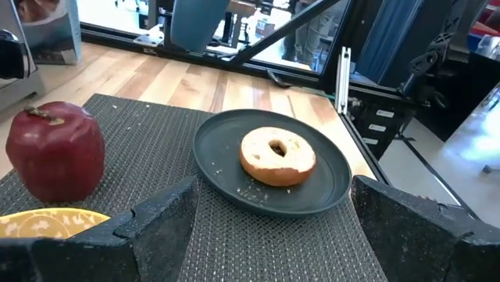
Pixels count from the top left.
How far do I shift left or right to line up with the red fruit seen at (x=55, y=149), in cm? 15.3cm to the left.
What's the z-distance of the red fruit seen at (x=55, y=149) from the camera, in cm? 18.1cm.
